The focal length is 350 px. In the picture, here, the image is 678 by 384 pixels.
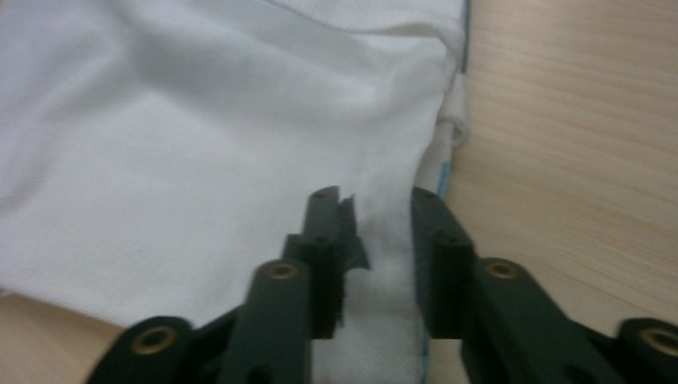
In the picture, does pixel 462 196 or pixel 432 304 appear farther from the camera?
pixel 462 196

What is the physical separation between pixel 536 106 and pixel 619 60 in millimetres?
56

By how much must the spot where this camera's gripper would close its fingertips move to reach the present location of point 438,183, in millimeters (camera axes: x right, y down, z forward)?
(32, -10, 29)

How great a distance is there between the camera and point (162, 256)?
140 millimetres

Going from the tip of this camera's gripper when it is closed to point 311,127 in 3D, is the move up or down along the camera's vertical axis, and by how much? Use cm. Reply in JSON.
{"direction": "up", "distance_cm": 3.8}

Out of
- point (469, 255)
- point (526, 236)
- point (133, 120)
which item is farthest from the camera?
point (133, 120)

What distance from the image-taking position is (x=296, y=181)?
0.517ft

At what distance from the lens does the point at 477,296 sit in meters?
0.066

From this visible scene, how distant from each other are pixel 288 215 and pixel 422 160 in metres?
0.060

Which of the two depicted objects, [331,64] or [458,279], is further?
[331,64]

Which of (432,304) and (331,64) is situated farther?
(331,64)

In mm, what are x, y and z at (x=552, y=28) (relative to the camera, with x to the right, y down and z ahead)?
(121, -92, 195)

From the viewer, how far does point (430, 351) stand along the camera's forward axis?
0.308 feet

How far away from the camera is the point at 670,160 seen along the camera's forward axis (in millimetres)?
145

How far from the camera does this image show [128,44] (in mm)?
203

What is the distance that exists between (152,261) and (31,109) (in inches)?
5.38

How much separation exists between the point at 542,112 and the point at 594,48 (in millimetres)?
57

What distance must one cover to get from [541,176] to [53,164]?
237 mm

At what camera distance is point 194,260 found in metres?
0.136

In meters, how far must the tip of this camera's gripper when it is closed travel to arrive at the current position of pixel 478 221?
0.056

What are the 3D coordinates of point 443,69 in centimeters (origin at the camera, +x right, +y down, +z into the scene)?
(5.0, -5.8, 16.5)

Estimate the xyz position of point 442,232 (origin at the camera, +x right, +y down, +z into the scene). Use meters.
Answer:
(0.023, 0.009, 0.078)

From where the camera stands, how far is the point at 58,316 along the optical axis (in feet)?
0.459

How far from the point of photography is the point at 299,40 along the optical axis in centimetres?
18.5

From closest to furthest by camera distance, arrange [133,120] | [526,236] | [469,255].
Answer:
[469,255]
[526,236]
[133,120]

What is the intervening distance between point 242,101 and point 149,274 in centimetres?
9.5

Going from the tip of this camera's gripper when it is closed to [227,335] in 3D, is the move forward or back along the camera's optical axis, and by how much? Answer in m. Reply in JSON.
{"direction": "back", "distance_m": 0.048}
